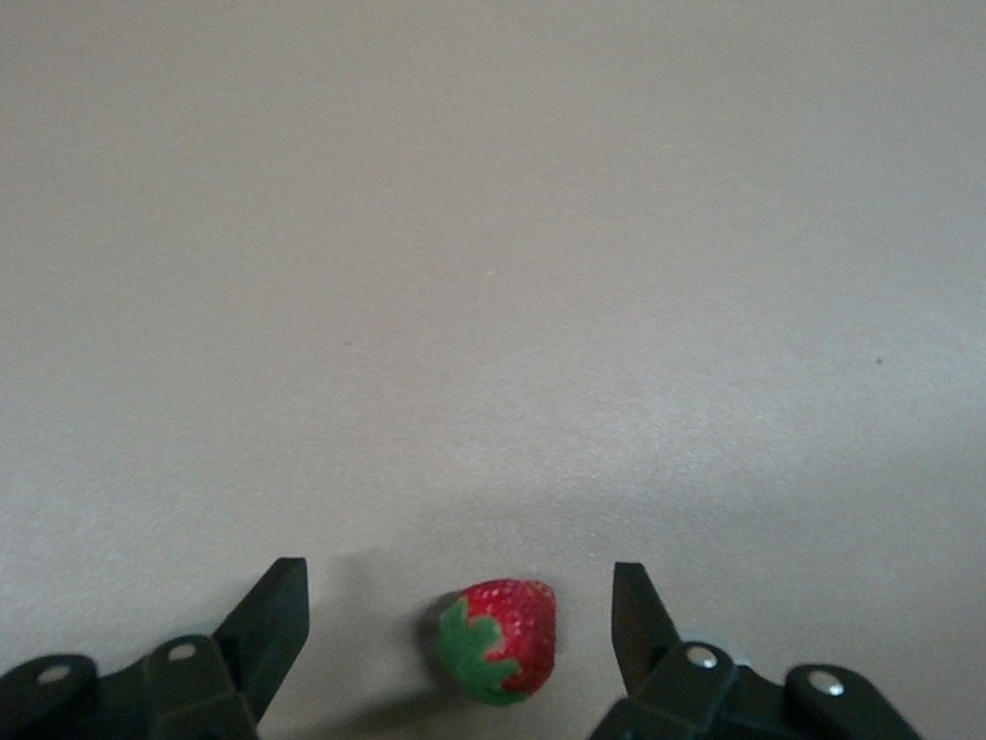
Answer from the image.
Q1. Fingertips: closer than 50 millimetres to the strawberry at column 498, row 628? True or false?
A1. True

